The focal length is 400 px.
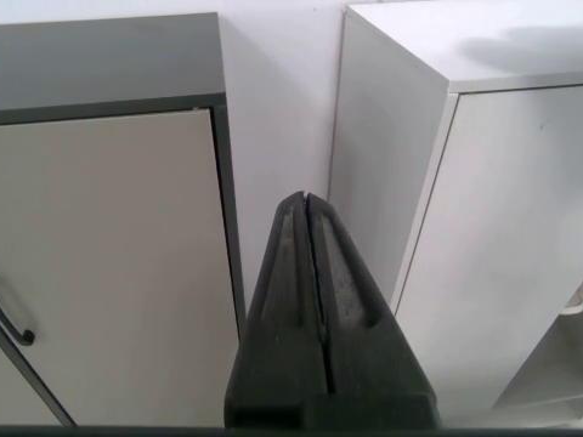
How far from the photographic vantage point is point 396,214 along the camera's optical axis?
1.387 ft

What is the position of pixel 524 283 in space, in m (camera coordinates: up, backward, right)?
(-0.080, -0.491, 0.285)

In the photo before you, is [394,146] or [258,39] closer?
[394,146]

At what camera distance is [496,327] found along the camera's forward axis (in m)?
0.546

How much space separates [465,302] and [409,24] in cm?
33.2

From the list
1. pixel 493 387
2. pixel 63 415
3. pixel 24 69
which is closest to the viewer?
pixel 24 69

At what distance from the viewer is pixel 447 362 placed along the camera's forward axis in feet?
1.943

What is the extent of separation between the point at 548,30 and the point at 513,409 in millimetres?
679

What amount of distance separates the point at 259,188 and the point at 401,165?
32.7 cm

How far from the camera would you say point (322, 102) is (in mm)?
595

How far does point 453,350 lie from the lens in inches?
22.46

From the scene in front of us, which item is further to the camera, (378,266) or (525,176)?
(378,266)

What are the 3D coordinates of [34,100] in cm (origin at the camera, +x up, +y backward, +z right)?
(9.0, -29.1, -19.5)

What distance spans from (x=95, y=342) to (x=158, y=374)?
0.320 feet

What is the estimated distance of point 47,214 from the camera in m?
0.322

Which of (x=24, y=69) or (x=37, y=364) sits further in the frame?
(x=37, y=364)

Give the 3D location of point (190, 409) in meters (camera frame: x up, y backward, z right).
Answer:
(-0.279, -0.564, -0.148)

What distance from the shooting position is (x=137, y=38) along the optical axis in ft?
1.357

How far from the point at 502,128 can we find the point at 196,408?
1.721 feet

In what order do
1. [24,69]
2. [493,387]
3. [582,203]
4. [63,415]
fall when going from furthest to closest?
[493,387] > [63,415] > [582,203] > [24,69]

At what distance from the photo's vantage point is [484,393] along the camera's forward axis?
683 millimetres

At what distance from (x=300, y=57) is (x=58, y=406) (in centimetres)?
57.0

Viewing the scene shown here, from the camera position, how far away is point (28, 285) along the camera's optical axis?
36.6cm
